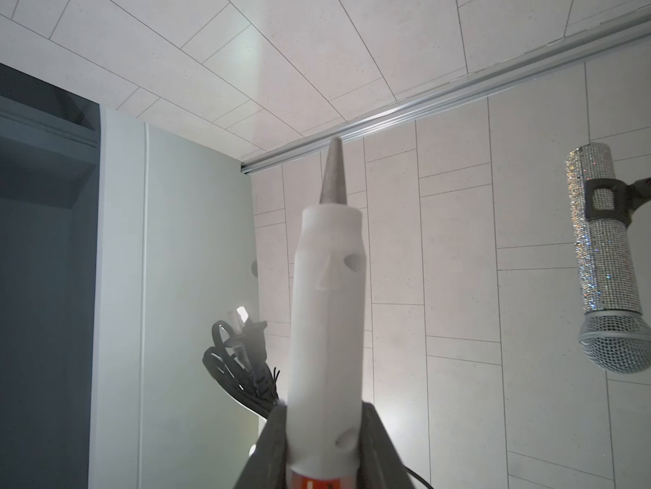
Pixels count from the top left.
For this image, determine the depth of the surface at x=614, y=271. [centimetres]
26.5 centimetres
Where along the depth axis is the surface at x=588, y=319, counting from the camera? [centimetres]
26.7 centimetres
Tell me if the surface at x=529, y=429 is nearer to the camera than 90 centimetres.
yep
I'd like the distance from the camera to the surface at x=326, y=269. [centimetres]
7.2 centimetres
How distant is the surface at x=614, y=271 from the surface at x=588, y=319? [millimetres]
49 millimetres
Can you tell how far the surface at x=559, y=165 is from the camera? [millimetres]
492 millimetres
